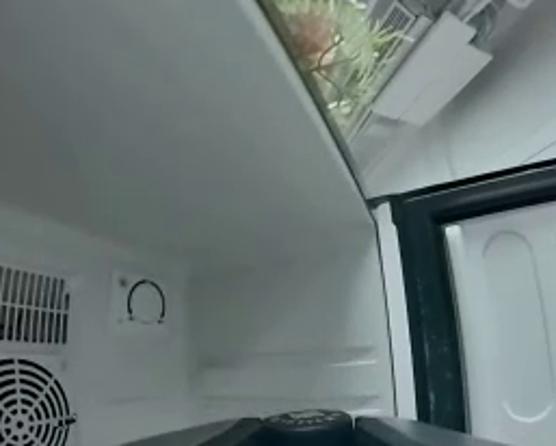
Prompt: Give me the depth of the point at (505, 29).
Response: 203.0 cm.

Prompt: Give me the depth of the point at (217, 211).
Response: 22.8 cm.

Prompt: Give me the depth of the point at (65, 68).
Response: 10.5 cm.

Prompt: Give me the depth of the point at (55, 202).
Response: 19.4 cm.

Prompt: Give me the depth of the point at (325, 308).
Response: 27.2 cm.

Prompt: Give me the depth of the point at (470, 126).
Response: 241.3 cm.

